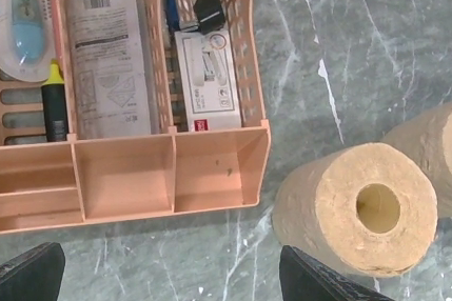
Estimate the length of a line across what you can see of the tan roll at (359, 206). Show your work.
Actual size ≈ 13.6 cm
Endpoints: (291, 172), (431, 242)
Size in pixels = √((431 - 291)² + (242 - 172)²) = 157 px
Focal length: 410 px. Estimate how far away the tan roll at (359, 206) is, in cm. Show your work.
Distance = focal length × actual size / size in pixels = 410 × 13.6 / 157 = 35.5 cm
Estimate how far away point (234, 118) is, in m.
0.397
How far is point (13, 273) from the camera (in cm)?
11.0
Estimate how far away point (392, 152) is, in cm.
34.8
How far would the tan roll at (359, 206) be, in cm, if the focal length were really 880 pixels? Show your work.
Distance = focal length × actual size / size in pixels = 880 × 13.6 / 157 = 76.2 cm
